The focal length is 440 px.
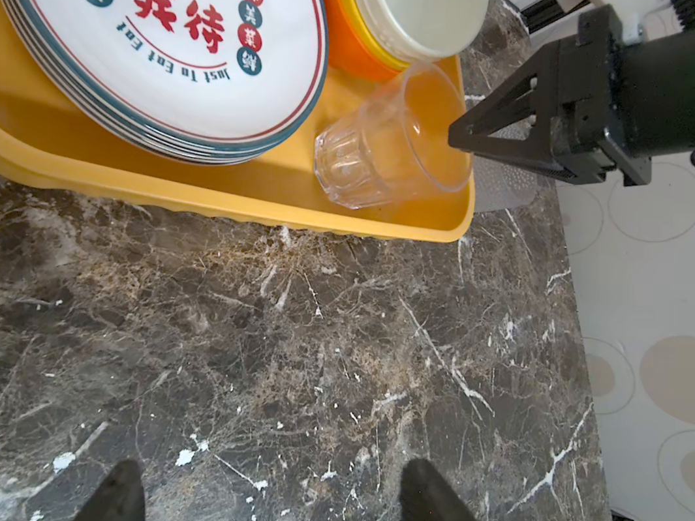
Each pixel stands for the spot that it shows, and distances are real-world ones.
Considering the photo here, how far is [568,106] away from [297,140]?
17.2 cm

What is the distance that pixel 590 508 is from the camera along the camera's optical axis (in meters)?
0.615

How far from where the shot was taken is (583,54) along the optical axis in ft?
0.787

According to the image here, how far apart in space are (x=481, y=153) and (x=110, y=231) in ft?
0.777

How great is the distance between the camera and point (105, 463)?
0.677ft

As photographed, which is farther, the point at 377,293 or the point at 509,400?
the point at 509,400

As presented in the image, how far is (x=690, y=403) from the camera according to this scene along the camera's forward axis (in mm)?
673

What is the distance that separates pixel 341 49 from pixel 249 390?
23.4 cm

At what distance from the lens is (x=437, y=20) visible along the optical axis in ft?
1.129

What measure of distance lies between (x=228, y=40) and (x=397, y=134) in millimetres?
118

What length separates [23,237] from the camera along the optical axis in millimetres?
189

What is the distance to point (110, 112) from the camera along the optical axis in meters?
0.188

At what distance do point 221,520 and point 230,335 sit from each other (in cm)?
9.7

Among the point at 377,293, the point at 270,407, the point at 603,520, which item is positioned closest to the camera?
the point at 270,407

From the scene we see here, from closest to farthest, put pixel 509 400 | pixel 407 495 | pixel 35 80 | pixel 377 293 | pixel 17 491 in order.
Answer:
pixel 407 495
pixel 17 491
pixel 35 80
pixel 377 293
pixel 509 400

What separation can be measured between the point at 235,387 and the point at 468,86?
0.451 m

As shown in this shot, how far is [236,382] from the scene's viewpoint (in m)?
0.267

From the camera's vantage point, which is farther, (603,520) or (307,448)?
(603,520)

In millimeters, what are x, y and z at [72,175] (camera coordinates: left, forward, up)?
(102, 146, 29)

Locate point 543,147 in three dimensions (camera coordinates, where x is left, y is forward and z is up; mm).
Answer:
(-107, 267, 60)

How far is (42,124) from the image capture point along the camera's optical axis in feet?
0.649

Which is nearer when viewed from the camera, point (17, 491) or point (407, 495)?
point (407, 495)

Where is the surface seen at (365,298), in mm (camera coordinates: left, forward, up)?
(-11, 366, -28)
